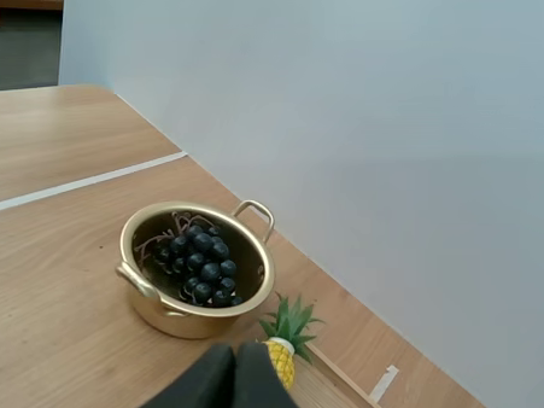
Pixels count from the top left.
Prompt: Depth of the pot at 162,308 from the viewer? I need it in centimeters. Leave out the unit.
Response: 44.0

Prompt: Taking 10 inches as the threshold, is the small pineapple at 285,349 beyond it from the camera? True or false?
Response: True.

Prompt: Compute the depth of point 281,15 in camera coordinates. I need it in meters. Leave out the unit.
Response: 0.593

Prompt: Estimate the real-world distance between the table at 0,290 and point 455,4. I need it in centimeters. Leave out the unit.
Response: 53.1

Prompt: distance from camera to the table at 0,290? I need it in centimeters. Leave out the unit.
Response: 45.6

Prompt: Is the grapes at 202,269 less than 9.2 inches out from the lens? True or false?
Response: False.

